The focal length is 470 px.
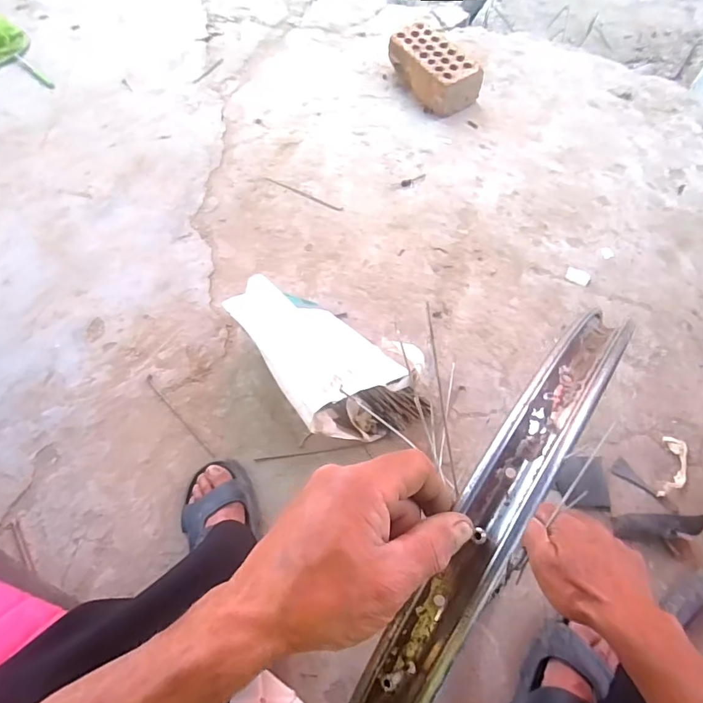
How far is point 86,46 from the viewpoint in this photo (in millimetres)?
1242

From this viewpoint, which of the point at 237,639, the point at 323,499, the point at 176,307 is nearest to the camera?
the point at 237,639

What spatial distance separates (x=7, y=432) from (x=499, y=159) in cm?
111.5

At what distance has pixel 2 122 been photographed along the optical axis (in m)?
1.158

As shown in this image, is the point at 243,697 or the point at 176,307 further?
the point at 176,307

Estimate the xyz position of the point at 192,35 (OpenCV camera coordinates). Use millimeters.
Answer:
(-430, -852, 1265)

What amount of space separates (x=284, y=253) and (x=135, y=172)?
0.417m

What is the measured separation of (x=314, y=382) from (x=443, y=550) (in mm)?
431

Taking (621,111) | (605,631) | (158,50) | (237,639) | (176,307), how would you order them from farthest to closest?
(158,50), (621,111), (176,307), (605,631), (237,639)

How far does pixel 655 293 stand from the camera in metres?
0.875

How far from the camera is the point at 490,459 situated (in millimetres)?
280

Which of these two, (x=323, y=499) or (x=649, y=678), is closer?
(x=323, y=499)

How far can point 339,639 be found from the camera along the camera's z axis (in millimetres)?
217

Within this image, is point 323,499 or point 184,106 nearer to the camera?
point 323,499

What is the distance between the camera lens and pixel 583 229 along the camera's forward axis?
943 millimetres

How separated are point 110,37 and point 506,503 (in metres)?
1.549

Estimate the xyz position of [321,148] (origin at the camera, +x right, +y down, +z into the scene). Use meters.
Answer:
(-0.068, -0.461, 1.070)

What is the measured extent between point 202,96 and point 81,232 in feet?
1.512

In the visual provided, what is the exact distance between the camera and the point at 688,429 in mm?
781

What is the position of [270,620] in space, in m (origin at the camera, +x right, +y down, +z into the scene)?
(-0.037, 0.122, 0.214)

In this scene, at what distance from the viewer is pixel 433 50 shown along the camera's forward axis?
3.532ft

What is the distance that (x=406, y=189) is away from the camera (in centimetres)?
101.2

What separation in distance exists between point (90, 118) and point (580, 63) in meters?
1.193
